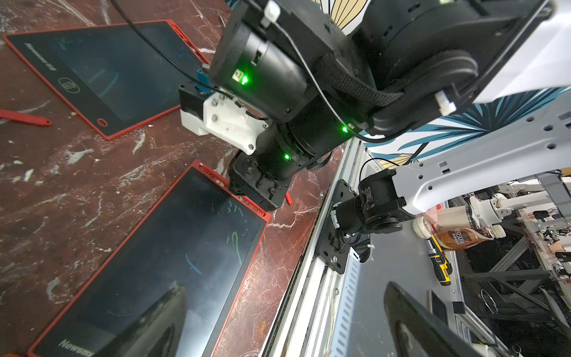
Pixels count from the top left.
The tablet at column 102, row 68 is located 0.350 metres from the end effector's fingertips.
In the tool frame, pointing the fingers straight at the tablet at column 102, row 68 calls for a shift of 0.243 metres to the left and 0.089 metres up.
